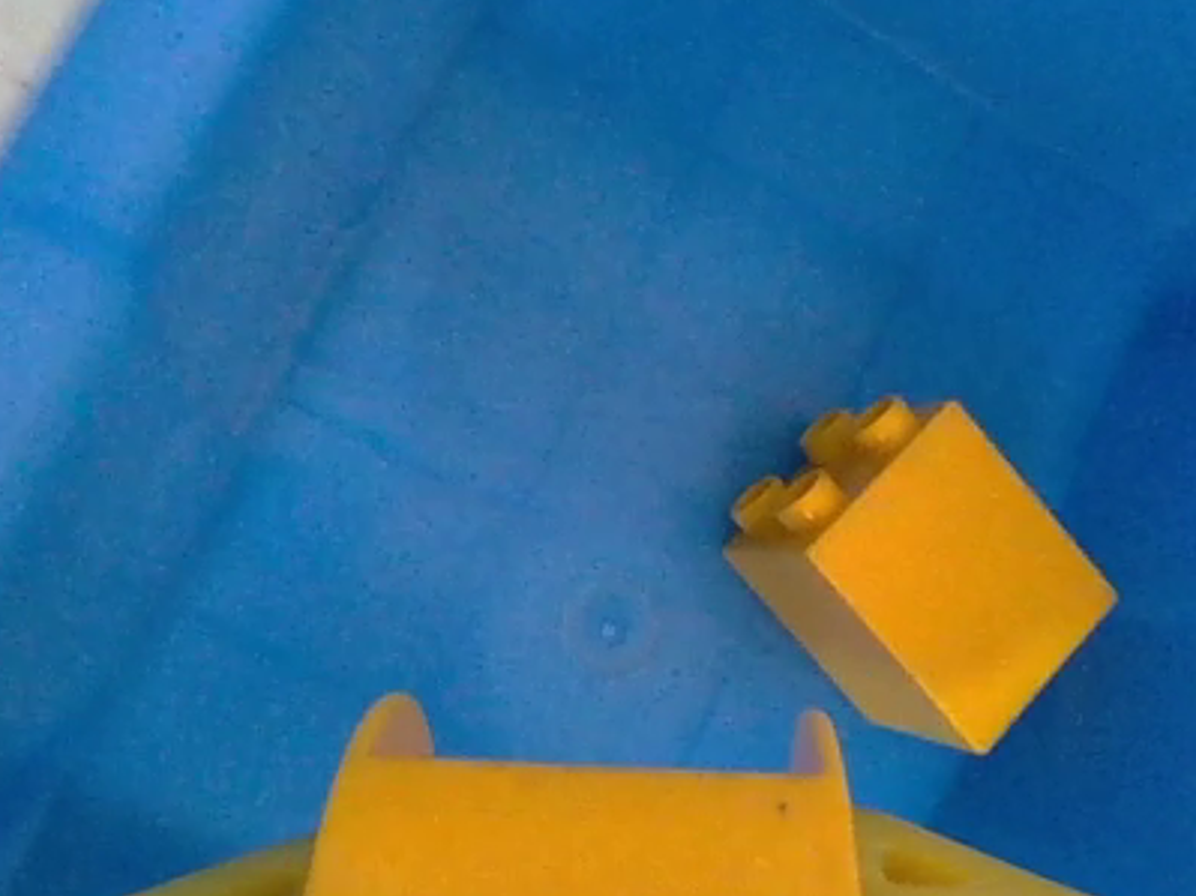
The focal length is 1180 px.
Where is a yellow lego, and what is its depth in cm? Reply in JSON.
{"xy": [909, 555], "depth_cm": 16.0}
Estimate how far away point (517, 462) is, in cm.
18.1
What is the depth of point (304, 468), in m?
0.17
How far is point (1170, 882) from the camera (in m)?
0.15
